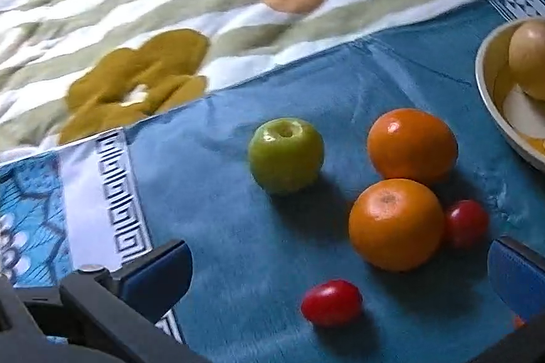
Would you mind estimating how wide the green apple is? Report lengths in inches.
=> 2.0in
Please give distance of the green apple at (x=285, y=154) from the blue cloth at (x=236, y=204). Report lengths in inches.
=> 2.3in
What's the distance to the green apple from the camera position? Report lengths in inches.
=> 11.8in
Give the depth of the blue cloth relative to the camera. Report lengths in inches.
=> 12.7in
